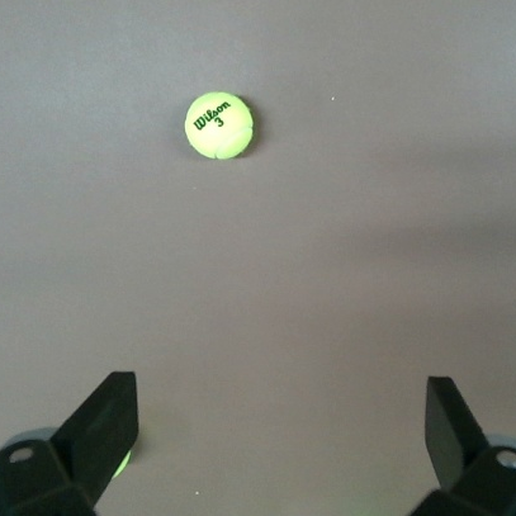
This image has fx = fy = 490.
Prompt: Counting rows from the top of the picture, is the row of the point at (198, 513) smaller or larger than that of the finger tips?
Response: larger

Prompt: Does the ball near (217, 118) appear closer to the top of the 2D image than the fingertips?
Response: yes

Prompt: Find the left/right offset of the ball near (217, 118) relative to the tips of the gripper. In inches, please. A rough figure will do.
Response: 3 to the left

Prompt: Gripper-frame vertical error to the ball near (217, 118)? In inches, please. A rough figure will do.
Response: 5 up

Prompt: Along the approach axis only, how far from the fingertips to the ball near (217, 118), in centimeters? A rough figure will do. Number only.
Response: 33

